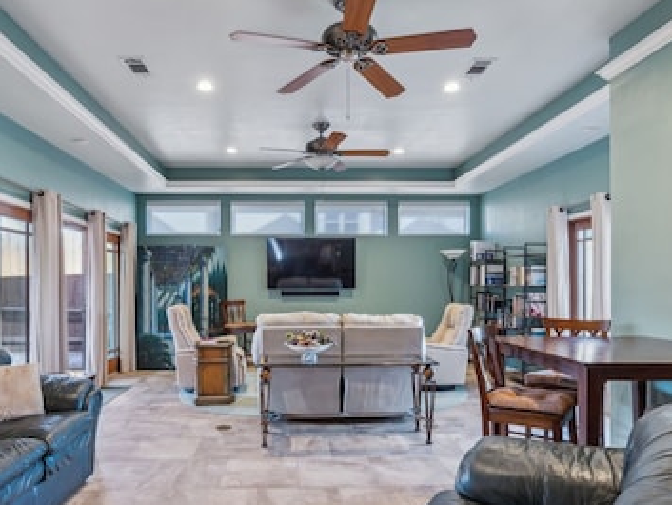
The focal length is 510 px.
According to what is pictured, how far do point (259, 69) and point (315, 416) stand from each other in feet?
10.3

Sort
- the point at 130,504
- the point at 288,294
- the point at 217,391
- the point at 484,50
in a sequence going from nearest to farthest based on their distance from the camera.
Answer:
the point at 130,504 < the point at 484,50 < the point at 217,391 < the point at 288,294

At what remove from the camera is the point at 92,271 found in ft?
20.9

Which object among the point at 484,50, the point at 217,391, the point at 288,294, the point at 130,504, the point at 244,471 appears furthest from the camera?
the point at 288,294

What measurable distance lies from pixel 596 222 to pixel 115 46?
483 cm

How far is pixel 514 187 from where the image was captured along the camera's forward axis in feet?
25.4

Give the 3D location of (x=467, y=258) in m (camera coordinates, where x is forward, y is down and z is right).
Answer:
(8.71, 0.13, 2.16)

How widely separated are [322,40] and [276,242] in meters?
5.29

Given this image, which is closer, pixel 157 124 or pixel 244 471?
pixel 244 471

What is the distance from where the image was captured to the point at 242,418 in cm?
486

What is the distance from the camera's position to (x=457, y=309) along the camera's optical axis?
21.2ft

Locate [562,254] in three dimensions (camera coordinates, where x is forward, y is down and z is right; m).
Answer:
(6.30, 0.05, 2.67)

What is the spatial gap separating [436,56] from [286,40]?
1.69 metres

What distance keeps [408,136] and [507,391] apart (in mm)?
4136

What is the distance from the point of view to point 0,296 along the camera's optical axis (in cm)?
445

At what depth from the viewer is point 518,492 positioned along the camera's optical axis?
184 centimetres

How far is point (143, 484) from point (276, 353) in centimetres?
172

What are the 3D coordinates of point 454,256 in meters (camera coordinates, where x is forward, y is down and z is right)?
(8.31, 0.10, 1.85)

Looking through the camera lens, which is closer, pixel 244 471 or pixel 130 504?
pixel 130 504

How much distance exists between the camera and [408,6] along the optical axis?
358 cm

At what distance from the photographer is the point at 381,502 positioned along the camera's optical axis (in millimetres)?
3031

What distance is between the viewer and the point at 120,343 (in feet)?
24.3

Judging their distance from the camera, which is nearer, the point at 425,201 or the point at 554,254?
the point at 554,254
